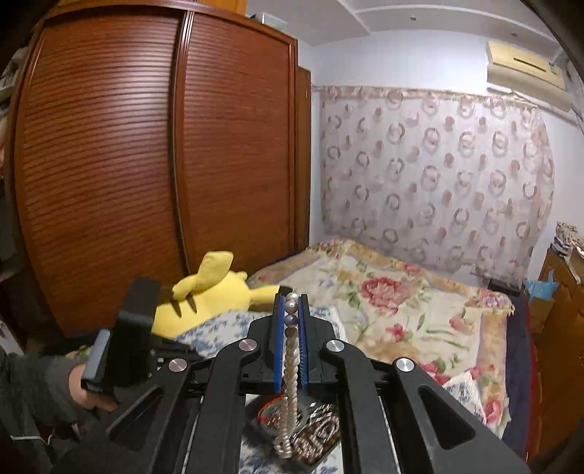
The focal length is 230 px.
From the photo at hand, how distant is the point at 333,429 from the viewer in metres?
0.237

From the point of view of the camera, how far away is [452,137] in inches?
52.00

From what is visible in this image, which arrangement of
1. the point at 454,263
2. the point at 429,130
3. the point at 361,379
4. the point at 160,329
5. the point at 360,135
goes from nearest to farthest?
the point at 361,379 < the point at 160,329 < the point at 429,130 < the point at 454,263 < the point at 360,135

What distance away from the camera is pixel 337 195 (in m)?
2.208

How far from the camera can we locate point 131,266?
0.748 meters

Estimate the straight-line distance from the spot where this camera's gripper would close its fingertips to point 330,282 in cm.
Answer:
102.9

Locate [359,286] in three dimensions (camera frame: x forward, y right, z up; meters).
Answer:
(1.108, 0.352, -0.210)

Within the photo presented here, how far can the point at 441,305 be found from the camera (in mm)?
907

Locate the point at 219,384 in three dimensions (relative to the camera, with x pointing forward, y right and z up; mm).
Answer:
(59, -23, -44)

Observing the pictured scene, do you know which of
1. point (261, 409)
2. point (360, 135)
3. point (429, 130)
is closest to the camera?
point (261, 409)

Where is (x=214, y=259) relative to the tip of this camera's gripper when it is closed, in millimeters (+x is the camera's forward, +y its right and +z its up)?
(581, -254, -9)

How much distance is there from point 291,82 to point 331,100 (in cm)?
102.9

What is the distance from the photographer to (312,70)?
1895 millimetres

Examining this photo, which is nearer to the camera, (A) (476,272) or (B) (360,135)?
(A) (476,272)

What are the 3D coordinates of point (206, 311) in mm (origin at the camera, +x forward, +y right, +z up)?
(692, -282, -218)

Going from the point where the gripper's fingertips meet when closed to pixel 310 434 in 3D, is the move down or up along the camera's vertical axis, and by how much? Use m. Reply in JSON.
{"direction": "down", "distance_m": 0.230}

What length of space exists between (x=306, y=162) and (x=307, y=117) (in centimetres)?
45.8

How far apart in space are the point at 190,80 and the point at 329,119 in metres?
1.635

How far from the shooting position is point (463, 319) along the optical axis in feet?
2.568

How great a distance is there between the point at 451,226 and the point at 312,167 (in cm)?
147.7

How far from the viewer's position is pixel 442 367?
0.575 m

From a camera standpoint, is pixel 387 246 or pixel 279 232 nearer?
pixel 279 232

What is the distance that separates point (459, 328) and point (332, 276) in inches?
28.11

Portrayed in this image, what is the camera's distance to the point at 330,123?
1988 millimetres

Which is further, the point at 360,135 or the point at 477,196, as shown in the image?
the point at 360,135

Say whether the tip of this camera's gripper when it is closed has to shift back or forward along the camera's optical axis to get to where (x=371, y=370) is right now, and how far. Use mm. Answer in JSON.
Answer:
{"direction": "back", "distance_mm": 63}

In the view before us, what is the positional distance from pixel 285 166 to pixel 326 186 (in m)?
1.082
